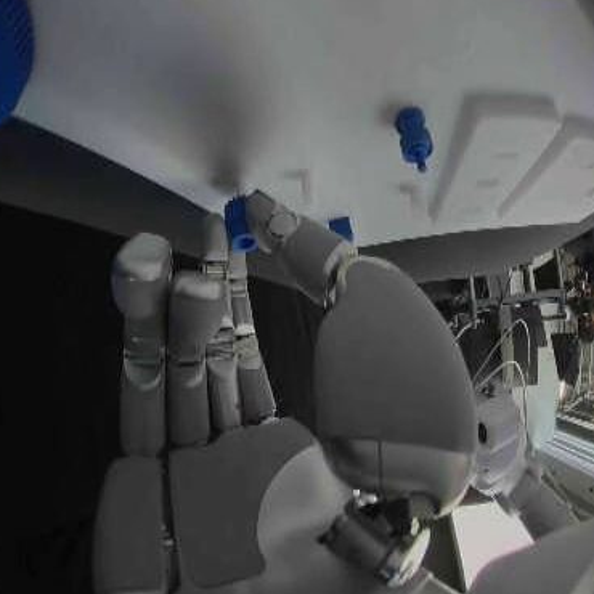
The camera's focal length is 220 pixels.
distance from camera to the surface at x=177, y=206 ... 14.4 cm
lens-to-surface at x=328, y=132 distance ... 8.7 cm
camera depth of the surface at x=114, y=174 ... 9.3 cm
